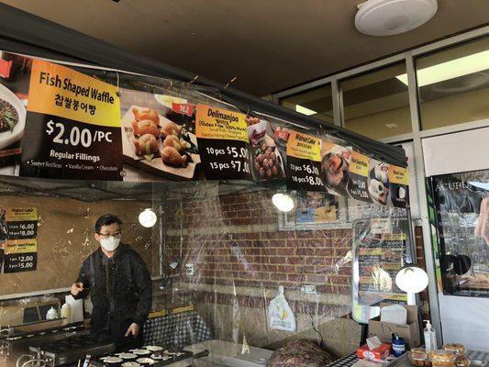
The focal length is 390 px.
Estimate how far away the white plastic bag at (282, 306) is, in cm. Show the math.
Edges: (279, 285), (284, 331)
Real size ≈ 38.5 cm
Size in the image = √((284 - 279)² + (331 - 285)²) = 46 px
Distance = focal length · real size / size in the image = 390 · 38.5 / 46 = 326.4 cm
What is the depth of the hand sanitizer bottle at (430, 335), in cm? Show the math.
Edges: (427, 320), (431, 351)
Real size ≈ 19.4 cm
Size in the image = √((431 - 427)² + (351 - 320)²) = 31 px
Distance = focal length · real size / size in the image = 390 · 19.4 / 31 = 244.1 cm
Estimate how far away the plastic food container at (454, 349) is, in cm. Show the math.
Edges: (443, 348), (465, 349)
Real size ≈ 13.2 cm
Size in the image = √((465 - 443)² + (349 - 348)²) = 22 px
Distance = focal length · real size / size in the image = 390 · 13.2 / 22 = 234.0 cm
